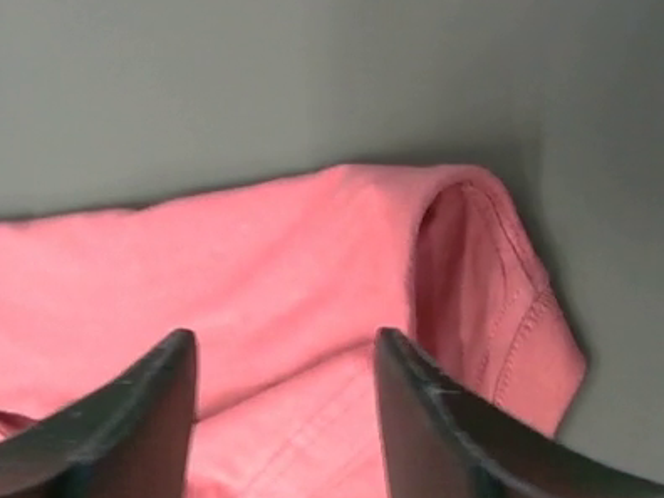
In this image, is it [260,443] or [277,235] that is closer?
[277,235]

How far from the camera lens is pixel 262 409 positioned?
0.255 metres

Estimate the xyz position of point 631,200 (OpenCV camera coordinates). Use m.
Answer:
(0.080, -0.013, 0.179)

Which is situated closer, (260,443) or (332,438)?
(332,438)

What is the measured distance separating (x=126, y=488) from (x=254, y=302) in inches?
6.37

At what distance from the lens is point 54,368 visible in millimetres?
341

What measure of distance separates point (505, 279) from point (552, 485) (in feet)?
0.431

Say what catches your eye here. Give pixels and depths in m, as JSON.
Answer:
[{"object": "hemmed sleeve", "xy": [503, 297], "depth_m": 0.198}]

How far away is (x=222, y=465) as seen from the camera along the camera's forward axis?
0.903 ft

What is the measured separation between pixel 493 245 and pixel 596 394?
0.175 ft

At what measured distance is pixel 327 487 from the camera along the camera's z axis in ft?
0.791

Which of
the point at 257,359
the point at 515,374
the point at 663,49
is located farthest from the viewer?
the point at 257,359

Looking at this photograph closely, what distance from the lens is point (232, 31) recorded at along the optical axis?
0.236 m

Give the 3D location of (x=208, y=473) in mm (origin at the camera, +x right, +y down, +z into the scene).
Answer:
(-53, 97, 281)

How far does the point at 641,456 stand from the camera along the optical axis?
0.193 metres

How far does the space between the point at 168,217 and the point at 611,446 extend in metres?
0.176

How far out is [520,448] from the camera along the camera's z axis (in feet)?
0.274

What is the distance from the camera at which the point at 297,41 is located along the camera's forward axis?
22.3 centimetres
